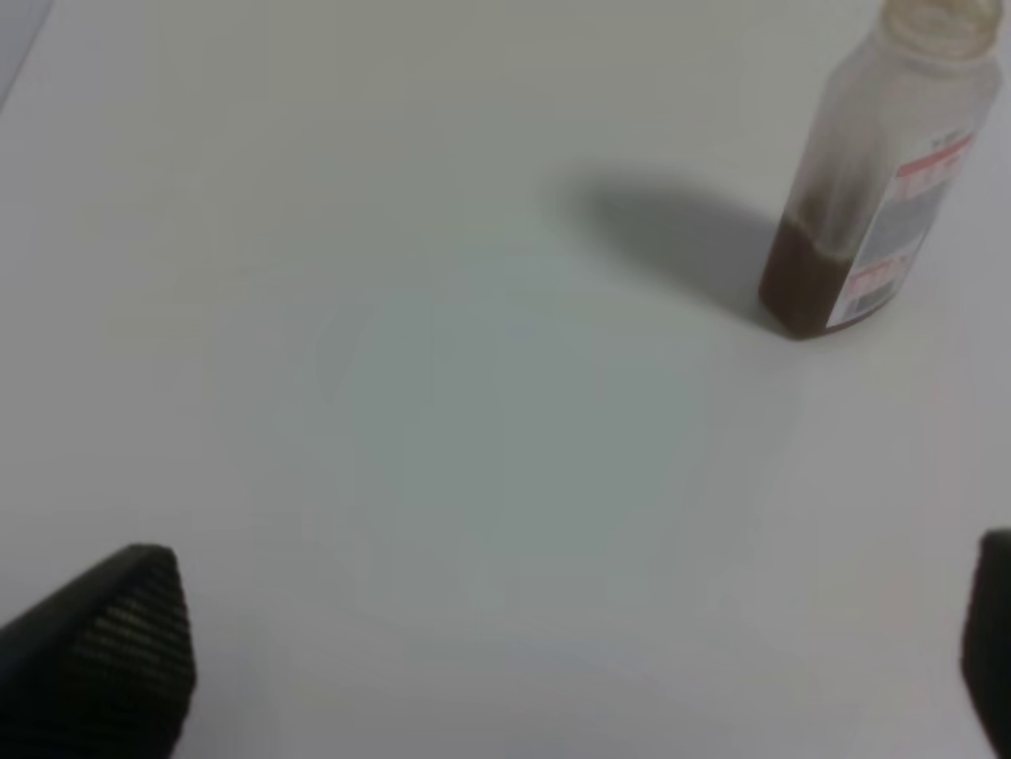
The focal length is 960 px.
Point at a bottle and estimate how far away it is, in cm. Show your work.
Pixel: (879, 174)
Edges: (812, 125), (945, 192)
Size in the image = √((945 − 812)² + (192 − 125)²) = 149 px
Physical size ≈ 5.7 cm
Depth = focal length × physical size ÷ size in the image = 960 × 5.7 ÷ 149 = 36.7 cm
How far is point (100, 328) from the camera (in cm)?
41.4
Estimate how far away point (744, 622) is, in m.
0.333
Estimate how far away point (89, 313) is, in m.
0.419
